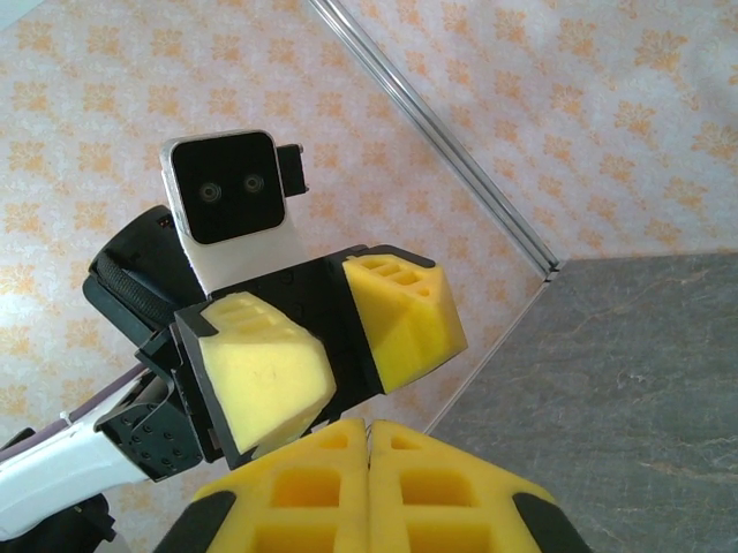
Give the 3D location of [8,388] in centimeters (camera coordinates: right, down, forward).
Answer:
(-55.9, 17.8, 68.5)

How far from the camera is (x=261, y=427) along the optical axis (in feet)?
0.409

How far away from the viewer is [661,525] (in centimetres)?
40.7

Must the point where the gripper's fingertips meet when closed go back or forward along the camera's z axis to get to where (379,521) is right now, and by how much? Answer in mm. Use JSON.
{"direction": "back", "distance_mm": 36}

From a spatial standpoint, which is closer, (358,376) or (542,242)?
(358,376)

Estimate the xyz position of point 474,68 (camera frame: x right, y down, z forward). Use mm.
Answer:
(155, -314, 690)

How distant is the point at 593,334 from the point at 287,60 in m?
0.685

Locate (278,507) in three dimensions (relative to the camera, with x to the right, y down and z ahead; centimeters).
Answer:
(-1.4, 3.5, 6.6)

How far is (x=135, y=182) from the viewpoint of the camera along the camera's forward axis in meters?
0.732

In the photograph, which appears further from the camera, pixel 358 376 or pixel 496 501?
pixel 358 376

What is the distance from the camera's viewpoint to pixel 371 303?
0.171 metres

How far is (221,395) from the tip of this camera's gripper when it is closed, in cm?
5.7

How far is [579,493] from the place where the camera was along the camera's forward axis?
48.9 centimetres

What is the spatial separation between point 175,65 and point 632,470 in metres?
0.865

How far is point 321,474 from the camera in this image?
0.233 feet

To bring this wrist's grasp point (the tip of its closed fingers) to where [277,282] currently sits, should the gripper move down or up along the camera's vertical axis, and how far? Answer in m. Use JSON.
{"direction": "up", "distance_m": 0.031}

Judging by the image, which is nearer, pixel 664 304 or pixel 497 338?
pixel 664 304

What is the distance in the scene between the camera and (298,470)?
0.071 m

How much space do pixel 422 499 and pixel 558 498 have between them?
1.710ft

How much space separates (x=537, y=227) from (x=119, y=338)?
785 mm

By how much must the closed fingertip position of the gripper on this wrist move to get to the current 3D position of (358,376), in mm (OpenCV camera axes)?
(-7, 11, 107)

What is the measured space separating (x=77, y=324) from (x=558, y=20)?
31.86 inches

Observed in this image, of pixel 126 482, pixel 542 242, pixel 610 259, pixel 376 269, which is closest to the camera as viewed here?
pixel 376 269

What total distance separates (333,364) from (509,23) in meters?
0.568

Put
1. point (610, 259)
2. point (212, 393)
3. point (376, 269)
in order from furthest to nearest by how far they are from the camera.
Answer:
point (610, 259) → point (376, 269) → point (212, 393)

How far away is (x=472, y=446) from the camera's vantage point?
2.213 feet

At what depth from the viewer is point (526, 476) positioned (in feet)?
1.832
